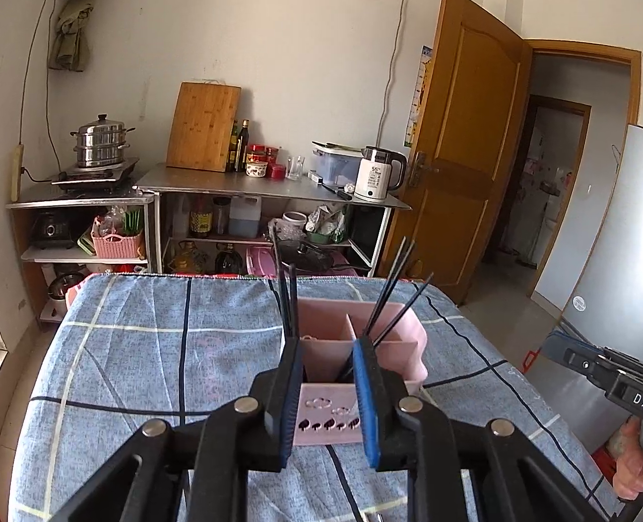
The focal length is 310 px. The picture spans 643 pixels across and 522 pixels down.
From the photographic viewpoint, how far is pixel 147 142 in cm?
128.3

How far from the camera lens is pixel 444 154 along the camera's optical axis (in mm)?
1436

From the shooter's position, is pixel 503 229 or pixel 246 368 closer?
pixel 246 368

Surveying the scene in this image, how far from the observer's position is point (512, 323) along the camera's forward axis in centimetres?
201.7

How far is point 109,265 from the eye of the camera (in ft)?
3.897

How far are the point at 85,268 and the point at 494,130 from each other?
233.4cm

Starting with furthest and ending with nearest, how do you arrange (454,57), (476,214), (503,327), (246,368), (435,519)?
1. (503,327)
2. (476,214)
3. (454,57)
4. (246,368)
5. (435,519)

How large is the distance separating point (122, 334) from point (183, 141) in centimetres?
121.0

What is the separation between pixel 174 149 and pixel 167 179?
28.2 cm

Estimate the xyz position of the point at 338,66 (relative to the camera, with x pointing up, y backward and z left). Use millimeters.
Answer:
(1047, -1403, -88)

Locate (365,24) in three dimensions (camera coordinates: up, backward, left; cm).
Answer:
(132.0, -131.2, -24.0)

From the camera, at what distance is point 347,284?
2.095 feet

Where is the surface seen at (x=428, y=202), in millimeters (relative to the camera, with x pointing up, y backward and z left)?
(317, -1543, -572)

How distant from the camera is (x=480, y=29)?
1.121 m

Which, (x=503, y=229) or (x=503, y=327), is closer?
(x=503, y=327)

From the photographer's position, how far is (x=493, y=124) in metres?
1.430

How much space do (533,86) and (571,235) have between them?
5.342 feet

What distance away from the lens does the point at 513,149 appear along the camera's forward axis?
155.9 cm

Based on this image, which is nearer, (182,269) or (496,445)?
(496,445)

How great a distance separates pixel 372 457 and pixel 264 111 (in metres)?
1.604

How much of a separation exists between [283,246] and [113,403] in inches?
48.21

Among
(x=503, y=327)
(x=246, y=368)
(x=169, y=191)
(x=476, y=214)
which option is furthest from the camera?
(x=503, y=327)

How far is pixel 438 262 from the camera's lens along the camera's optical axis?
5.849ft
